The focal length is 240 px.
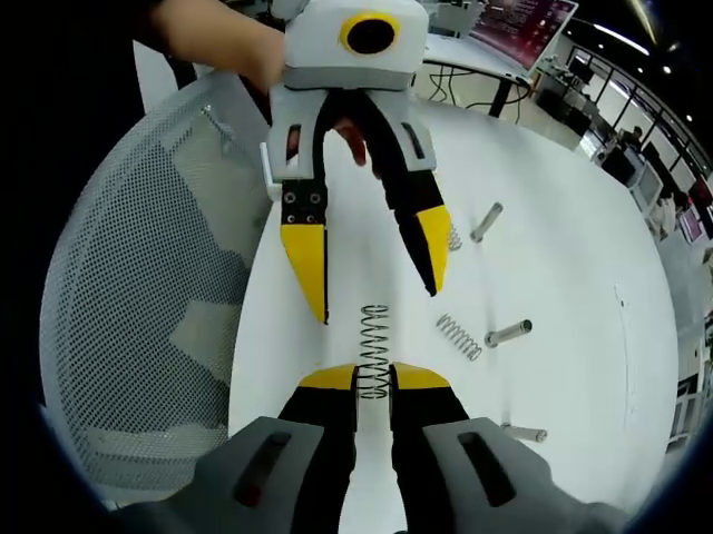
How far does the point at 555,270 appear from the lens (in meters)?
0.246

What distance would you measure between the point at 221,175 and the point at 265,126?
10.4 centimetres

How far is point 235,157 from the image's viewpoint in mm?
224

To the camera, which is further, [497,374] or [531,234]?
[531,234]

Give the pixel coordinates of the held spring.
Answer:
[375, 339]

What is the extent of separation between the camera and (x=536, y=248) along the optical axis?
0.260 metres

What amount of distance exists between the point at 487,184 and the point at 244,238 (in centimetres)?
34.2

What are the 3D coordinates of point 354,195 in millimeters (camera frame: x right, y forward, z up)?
(-14, 275, 80)

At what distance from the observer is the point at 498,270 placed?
0.239m

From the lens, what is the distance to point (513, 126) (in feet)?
1.460

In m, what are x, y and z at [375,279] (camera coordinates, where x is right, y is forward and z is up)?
(0.009, 0.225, -0.017)

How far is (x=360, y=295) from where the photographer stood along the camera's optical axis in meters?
0.216

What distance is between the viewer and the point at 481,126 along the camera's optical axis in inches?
16.17

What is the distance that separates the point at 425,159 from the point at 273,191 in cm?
8.4

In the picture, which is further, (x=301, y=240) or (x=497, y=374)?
(x=497, y=374)

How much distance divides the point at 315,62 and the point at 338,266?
0.178m

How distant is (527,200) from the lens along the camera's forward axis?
0.305m

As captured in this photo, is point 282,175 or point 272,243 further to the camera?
point 272,243
